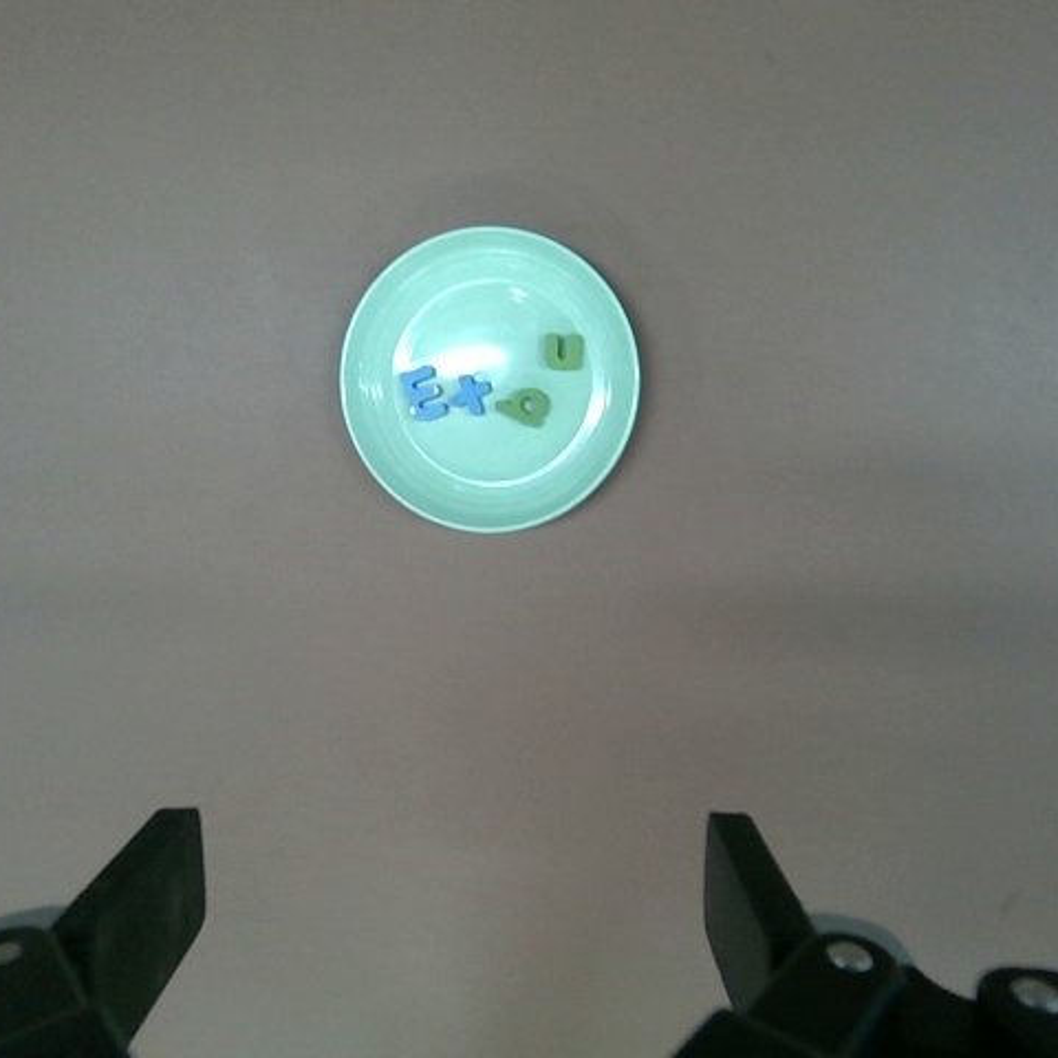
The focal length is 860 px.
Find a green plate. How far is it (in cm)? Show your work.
Pixel: (488, 375)
Opposite edges: (489, 228), (489, 532)
Apparent size = 532 - 228 = 304 px
True size ~ 19.9 cm
Depth = focal length * true size / apparent size = 860 * 19.9 / 304 = 56.3 cm
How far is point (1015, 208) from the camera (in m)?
0.536
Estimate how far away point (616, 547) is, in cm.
59.7
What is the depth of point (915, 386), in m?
0.559
